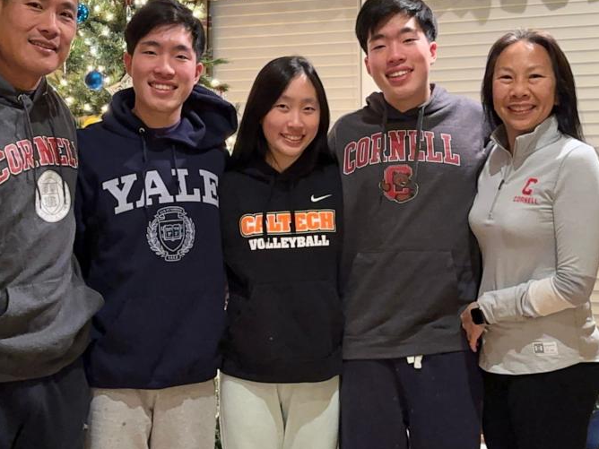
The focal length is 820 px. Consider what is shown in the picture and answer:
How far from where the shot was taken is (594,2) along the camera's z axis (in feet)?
11.0

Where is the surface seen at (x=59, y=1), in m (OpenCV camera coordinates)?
(-0.51, -0.48, 1.72)

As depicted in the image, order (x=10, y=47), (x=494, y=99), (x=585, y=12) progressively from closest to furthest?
1. (x=10, y=47)
2. (x=494, y=99)
3. (x=585, y=12)

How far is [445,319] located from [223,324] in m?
0.52

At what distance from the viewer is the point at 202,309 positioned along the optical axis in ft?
6.19

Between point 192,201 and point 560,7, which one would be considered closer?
point 192,201

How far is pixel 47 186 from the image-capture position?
5.67ft

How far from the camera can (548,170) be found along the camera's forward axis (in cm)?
190

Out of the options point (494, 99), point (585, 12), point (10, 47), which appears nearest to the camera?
point (10, 47)

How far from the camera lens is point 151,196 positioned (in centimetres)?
188

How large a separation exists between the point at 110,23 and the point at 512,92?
1709mm

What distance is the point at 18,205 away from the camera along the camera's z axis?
1653mm

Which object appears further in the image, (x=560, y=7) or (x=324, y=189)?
(x=560, y=7)

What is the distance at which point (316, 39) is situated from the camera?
376 centimetres

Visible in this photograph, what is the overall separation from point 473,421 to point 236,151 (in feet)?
2.80

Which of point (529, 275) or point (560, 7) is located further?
point (560, 7)

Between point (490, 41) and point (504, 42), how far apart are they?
1609mm

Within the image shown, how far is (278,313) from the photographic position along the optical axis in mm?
1893

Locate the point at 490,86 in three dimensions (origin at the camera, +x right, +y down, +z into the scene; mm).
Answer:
(463, -336, 2023)

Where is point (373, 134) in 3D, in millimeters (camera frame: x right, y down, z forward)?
(181, -220, 2029)

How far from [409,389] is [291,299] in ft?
1.13

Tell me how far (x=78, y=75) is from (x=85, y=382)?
1.55 m

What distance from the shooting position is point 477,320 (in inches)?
75.7
